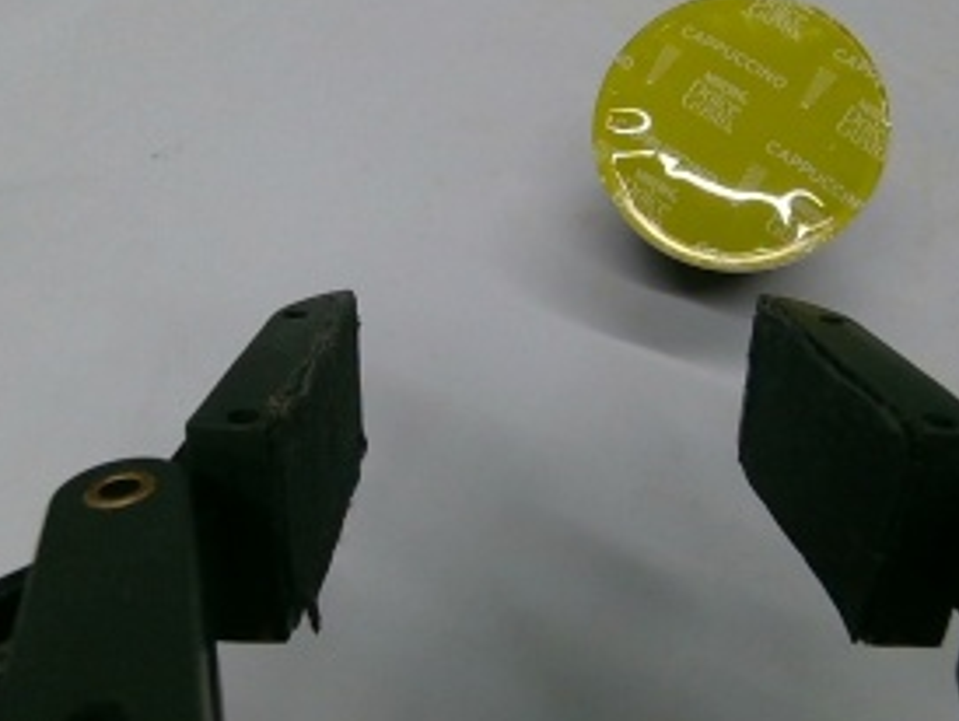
Input: In the real world, how wide is the capsule?
Output: 5.4 centimetres.
